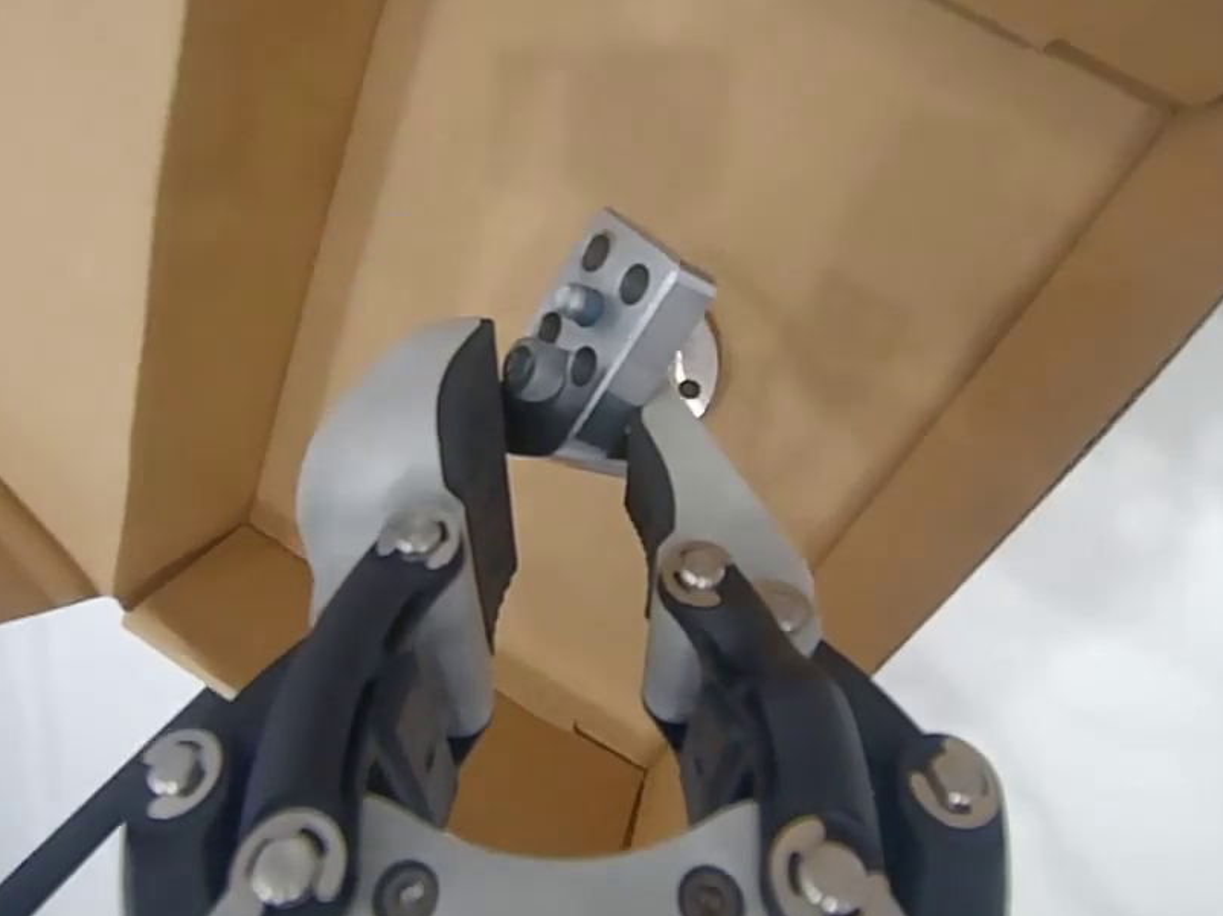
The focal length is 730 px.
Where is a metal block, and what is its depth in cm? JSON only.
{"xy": [618, 316], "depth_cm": 12.3}
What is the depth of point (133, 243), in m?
0.200
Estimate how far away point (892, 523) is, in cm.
19.4
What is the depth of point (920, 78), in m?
0.175
